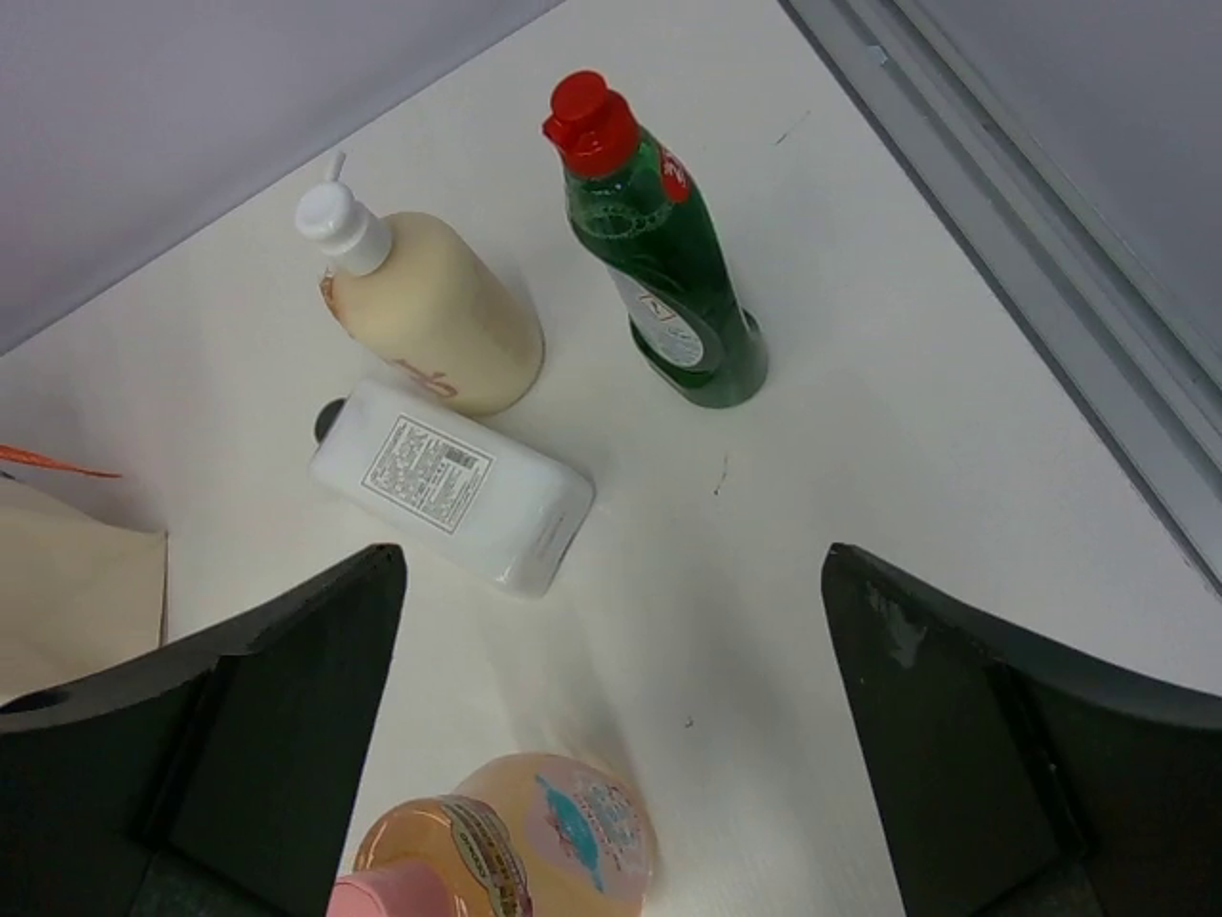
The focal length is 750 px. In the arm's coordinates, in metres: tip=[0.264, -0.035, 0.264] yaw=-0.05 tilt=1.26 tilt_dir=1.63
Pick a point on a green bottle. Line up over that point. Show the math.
Green bottle: at (638, 214)
Going straight down, the gripper lands at: (784, 679)
Offset right in the image: about -0.018 m
Offset up in the image: about 0.155 m
Image right, in the arm's axes = (cos(yaw), sin(yaw)) = (cos(-0.05), sin(-0.05)) = (0.999, -0.050)
Image up, in the arm's axes = (-sin(yaw), cos(yaw)) = (0.050, 0.999)
Move = offset right * image right + offset up * image up = -0.018 * (0.999, -0.050) + 0.155 * (0.050, 0.999) = (-0.010, 0.156) m
Target = tip + move = (0.264, -0.035) + (-0.010, 0.156) = (0.254, 0.121) m
Distance to move = sqrt((-0.010)^2 + 0.156^2) = 0.156 m
Lined up to begin with (within 0.02 m)? 0.156 >= 0.02, so no
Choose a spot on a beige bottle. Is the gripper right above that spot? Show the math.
Beige bottle: at (409, 287)
Going straight down, the gripper lands at: (784, 679)
Offset right in the image: about -0.148 m
Offset up in the image: about 0.180 m
Image right, in the arm's axes = (cos(yaw), sin(yaw)) = (cos(-0.05), sin(-0.05)) = (0.999, -0.050)
Image up, in the arm's axes = (-sin(yaw), cos(yaw)) = (0.050, 0.999)
Move = offset right * image right + offset up * image up = -0.148 * (0.999, -0.050) + 0.180 * (0.050, 0.999) = (-0.139, 0.187) m
Target = tip + move = (0.264, -0.035) + (-0.139, 0.187) = (0.125, 0.152) m
Distance to move = sqrt((-0.139)^2 + 0.187^2) = 0.233 m
Lined up (within 0.02 m)? 0.233 >= 0.02, so no
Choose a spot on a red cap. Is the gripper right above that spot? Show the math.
Red cap: at (592, 125)
Going straight down, the gripper lands at: (784, 679)
Offset right in the image: about -0.021 m
Offset up in the image: about 0.163 m
Image right, in the arm's axes = (cos(yaw), sin(yaw)) = (cos(-0.05), sin(-0.05)) = (0.999, -0.050)
Image up, in the arm's axes = (-sin(yaw), cos(yaw)) = (0.050, 0.999)
Move = offset right * image right + offset up * image up = -0.021 * (0.999, -0.050) + 0.163 * (0.050, 0.999) = (-0.013, 0.164) m
Target = tip + move = (0.264, -0.035) + (-0.013, 0.164) = (0.251, 0.129) m
Distance to move = sqrt((-0.013)^2 + 0.164^2) = 0.165 m
Lined up (within 0.02 m)? 0.165 >= 0.02, so no
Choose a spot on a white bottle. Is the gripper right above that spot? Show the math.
White bottle: at (485, 501)
Going straight down, the gripper lands at: (784, 679)
Offset right in the image: about -0.144 m
Offset up in the image: about 0.094 m
Image right, in the arm's axes = (cos(yaw), sin(yaw)) = (cos(-0.05), sin(-0.05)) = (0.999, -0.050)
Image up, in the arm's axes = (-sin(yaw), cos(yaw)) = (0.050, 0.999)
Move = offset right * image right + offset up * image up = -0.144 * (0.999, -0.050) + 0.094 * (0.050, 0.999) = (-0.139, 0.101) m
Target = tip + move = (0.264, -0.035) + (-0.139, 0.101) = (0.125, 0.066) m
Distance to move = sqrt((-0.139)^2 + 0.101^2) = 0.172 m
Lined up (within 0.02 m)? 0.172 >= 0.02, so no
